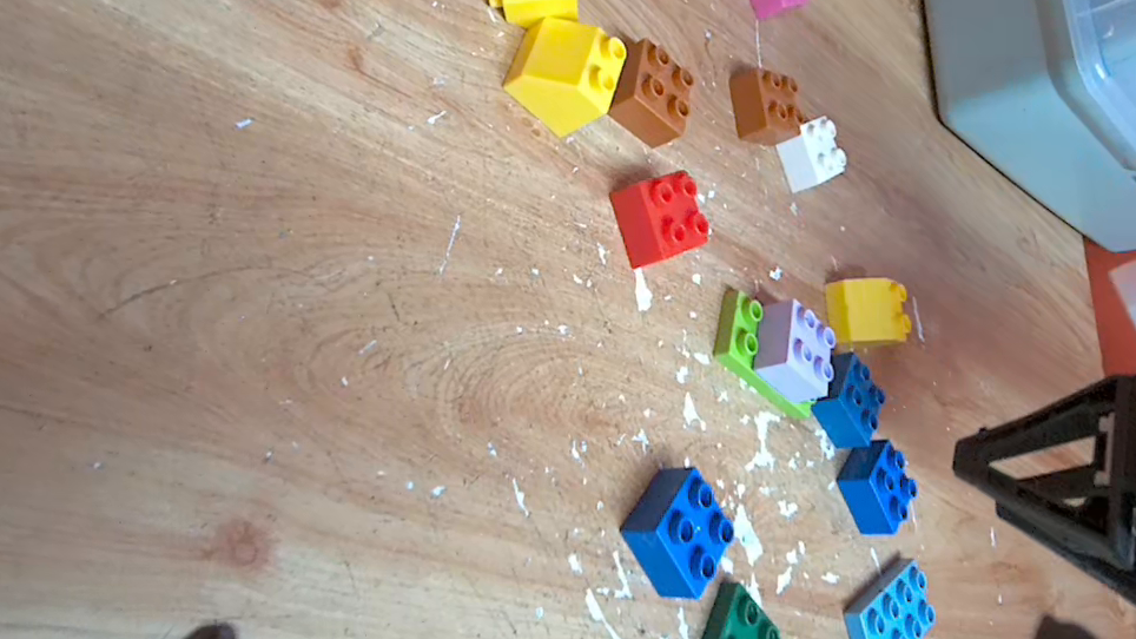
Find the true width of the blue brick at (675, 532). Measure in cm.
3.8
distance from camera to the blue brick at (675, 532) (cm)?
28.7
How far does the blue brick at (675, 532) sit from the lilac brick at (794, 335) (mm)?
108
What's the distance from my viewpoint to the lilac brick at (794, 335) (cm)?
35.9
